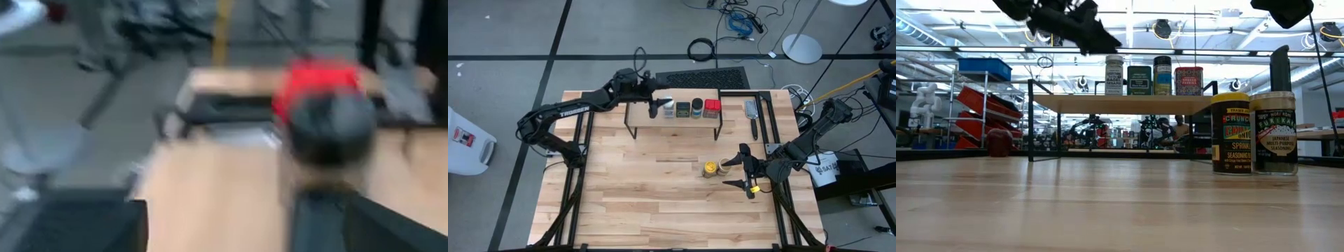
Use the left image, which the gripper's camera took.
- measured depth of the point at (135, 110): 2.26 m
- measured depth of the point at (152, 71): 2.62 m
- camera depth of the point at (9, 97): 2.55 m
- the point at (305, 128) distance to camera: 0.20 m
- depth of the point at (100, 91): 2.47 m
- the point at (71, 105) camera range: 2.37 m
